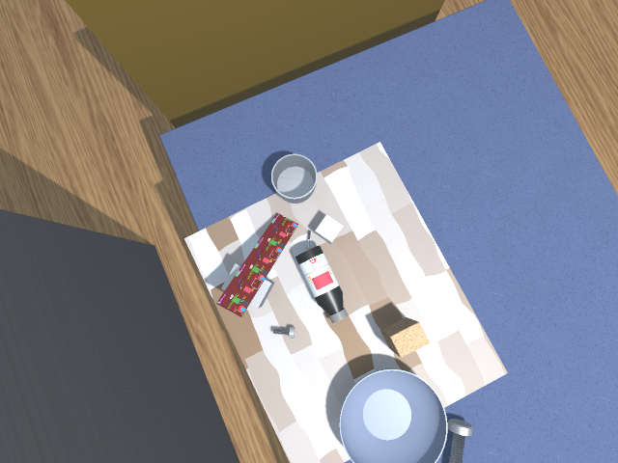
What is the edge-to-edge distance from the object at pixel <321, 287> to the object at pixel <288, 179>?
Roughly 8 centimetres.
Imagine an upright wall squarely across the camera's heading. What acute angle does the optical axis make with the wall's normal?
Roughly 83°.
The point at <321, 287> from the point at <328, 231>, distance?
Roughly 10 centimetres.
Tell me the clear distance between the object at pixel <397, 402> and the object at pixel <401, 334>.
Roughly 2 centimetres.
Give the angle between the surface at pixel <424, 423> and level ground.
Roughly 39°.
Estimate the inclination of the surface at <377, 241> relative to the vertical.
Roughly 90°.
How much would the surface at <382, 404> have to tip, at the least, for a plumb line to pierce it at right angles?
Roughly 0°.
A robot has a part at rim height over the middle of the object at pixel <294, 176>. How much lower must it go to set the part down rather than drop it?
Roughly 5 centimetres.
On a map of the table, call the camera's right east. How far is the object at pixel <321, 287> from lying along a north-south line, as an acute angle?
Roughly 27°.
